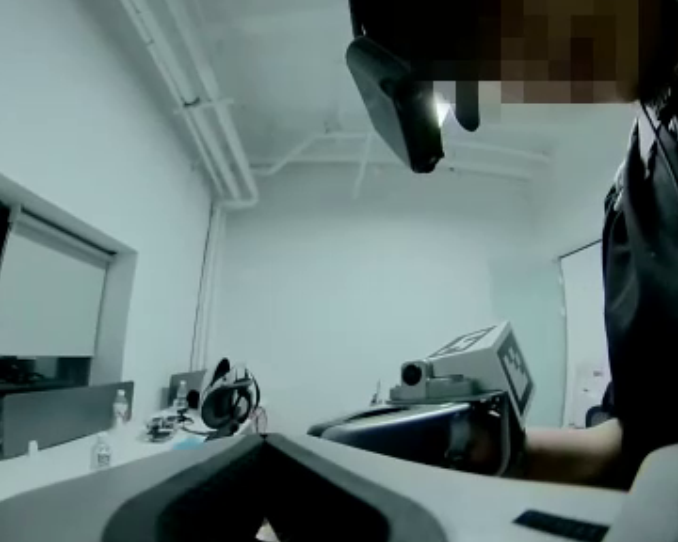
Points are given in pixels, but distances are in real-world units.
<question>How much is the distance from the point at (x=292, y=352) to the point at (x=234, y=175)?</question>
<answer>1.75 metres</answer>
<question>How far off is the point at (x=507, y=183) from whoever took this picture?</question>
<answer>3.36 metres</answer>
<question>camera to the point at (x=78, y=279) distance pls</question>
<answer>1.07 metres</answer>
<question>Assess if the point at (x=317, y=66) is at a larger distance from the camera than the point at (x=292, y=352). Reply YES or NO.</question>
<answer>NO</answer>
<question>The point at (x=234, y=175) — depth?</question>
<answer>2.46 metres</answer>
